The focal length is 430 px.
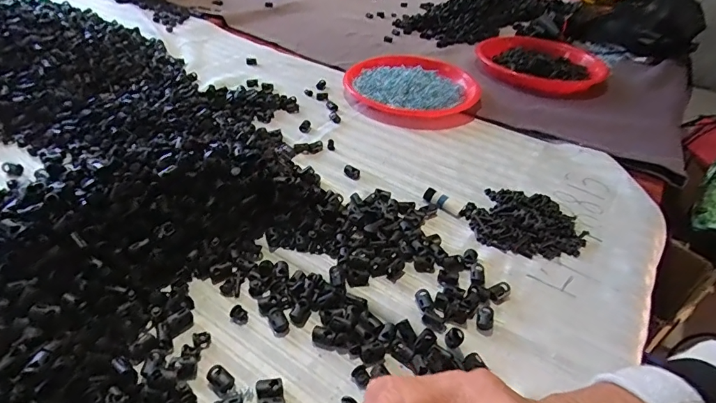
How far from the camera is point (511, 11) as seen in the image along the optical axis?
916mm

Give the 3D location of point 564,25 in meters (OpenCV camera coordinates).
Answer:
(0.387, -0.329, 0.794)

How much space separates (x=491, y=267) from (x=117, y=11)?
3.088ft

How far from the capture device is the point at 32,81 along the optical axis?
59.0 cm

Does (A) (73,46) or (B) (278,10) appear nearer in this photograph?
(A) (73,46)

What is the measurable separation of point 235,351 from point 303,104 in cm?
42.6

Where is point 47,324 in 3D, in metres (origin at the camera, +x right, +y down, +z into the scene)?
(-0.235, 0.093, 0.324)

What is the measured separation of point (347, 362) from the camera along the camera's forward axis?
347mm

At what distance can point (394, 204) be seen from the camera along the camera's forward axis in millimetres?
484

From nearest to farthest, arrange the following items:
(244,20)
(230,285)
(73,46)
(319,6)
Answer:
(230,285) → (73,46) → (244,20) → (319,6)

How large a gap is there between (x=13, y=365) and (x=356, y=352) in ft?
0.786

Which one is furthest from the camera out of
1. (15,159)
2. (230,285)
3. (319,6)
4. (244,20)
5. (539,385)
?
(319,6)

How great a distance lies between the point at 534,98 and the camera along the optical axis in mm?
682

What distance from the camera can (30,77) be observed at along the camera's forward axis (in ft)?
1.952

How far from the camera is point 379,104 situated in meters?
0.647

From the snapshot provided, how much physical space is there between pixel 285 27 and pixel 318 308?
2.467ft

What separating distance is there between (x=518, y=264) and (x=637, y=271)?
0.381 feet

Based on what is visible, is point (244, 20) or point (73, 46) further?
point (244, 20)

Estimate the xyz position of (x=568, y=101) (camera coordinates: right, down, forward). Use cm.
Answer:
(32.3, -15.3, 65.2)

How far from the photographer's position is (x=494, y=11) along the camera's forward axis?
915mm

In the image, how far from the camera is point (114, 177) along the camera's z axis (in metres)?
0.409
